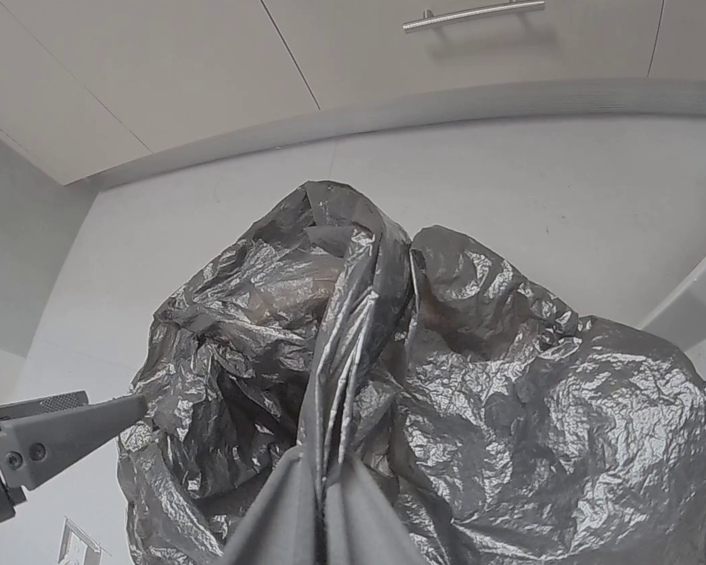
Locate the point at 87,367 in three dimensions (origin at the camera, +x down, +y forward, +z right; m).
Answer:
(0.178, 0.581, -0.528)

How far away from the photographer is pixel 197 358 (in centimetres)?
18.7

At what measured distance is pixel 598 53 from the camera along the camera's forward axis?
32.9 cm

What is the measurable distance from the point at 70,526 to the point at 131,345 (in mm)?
374

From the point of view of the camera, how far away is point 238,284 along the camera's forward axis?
7.50 inches

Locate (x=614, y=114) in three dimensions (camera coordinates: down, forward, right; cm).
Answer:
(-25.5, 45.4, 41.9)

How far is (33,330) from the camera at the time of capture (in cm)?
68.7

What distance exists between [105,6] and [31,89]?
0.980ft

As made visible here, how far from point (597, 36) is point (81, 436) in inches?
22.29

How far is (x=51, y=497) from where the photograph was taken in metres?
0.475

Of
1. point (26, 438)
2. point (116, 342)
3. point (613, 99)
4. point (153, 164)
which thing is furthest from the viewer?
point (153, 164)

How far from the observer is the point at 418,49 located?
0.377 m

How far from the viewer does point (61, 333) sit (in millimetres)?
654

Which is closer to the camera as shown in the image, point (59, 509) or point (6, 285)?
point (59, 509)

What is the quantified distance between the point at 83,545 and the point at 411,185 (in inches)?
32.49

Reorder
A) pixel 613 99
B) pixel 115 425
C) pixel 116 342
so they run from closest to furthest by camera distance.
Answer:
pixel 115 425
pixel 613 99
pixel 116 342

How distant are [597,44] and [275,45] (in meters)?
0.397

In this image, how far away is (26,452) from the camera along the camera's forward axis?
93 millimetres

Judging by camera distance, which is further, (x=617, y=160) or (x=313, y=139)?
(x=313, y=139)

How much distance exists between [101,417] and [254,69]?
46.4 centimetres

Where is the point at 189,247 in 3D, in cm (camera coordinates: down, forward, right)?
(-6.5, 62.0, -30.9)

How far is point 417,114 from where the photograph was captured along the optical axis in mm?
536
